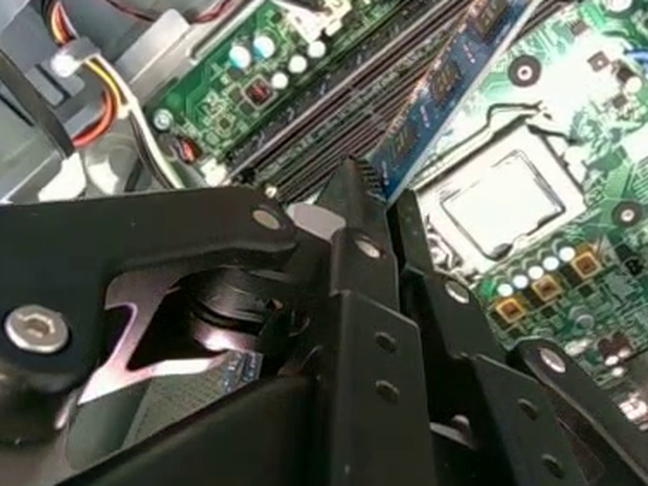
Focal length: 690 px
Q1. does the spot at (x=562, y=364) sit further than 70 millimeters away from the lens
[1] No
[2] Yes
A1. [2] Yes

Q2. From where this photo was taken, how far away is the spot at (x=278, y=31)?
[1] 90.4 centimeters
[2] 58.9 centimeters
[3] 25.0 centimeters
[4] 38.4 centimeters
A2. [3] 25.0 centimeters

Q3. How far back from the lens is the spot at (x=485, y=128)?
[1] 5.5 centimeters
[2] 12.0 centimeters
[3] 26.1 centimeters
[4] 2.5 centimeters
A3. [3] 26.1 centimeters

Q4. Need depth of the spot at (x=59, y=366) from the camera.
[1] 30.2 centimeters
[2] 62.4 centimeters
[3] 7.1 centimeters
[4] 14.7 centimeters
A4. [3] 7.1 centimeters

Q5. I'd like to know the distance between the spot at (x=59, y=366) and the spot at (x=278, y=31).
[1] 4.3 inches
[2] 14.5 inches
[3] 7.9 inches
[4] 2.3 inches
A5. [3] 7.9 inches

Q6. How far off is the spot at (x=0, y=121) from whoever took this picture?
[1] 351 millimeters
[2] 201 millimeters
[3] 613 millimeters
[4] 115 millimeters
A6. [2] 201 millimeters

